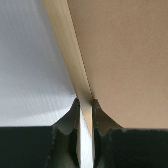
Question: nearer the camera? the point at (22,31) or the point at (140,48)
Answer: Of the point at (22,31) and the point at (140,48), the shallower in depth is the point at (22,31).

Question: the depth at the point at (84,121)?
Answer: The range from the camera to the point at (84,121) is 0.177 m.

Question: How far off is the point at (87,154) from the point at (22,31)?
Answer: Straight-line distance, the point at (22,31) to the point at (87,154): 0.209 m.

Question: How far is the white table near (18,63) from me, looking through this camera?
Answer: The photo places the white table near (18,63) at a depth of 0.125 m.

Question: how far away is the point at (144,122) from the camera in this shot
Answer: The distance between the lens and the point at (144,122) is 0.204 m.

